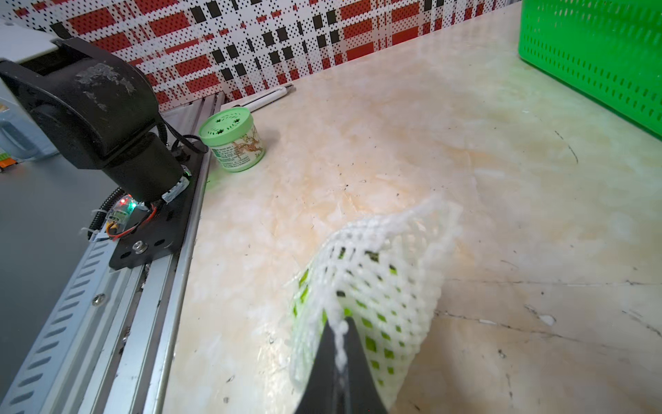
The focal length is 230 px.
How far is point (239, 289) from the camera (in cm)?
19.5
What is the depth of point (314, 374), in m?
0.07
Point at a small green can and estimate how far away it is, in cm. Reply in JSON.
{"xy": [228, 132], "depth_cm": 26.9}
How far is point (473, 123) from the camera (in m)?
0.27
